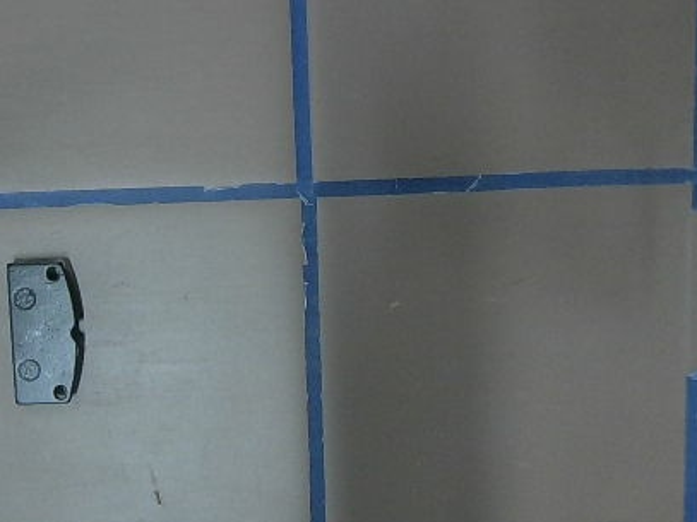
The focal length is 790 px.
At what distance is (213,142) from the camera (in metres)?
0.483

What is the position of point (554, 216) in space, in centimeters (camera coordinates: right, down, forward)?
(12.6, -2.8, 50.5)

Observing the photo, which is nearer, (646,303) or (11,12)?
(11,12)

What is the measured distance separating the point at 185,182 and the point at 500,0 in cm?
22.0

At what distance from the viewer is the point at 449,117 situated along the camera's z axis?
19.42 inches

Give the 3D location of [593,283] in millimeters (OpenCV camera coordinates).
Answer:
(152, 14, 512)

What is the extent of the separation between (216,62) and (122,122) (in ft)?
0.224

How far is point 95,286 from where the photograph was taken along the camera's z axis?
1.594 feet

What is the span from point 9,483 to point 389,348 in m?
0.260

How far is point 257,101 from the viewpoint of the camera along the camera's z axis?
0.483 meters

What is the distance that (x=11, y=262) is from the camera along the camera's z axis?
0.480 meters

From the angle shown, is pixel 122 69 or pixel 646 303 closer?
pixel 122 69

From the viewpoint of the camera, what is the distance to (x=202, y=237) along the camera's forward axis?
488mm

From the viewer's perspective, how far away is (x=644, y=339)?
0.518 meters

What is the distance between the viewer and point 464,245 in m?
0.502

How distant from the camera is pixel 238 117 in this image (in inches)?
19.00

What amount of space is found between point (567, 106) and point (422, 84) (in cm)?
9.0

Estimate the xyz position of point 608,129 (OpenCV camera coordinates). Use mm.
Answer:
(158, -81, 502)

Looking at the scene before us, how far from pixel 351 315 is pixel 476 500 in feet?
0.478

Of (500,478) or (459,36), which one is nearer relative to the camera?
(459,36)

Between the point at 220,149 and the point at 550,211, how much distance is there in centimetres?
20.8
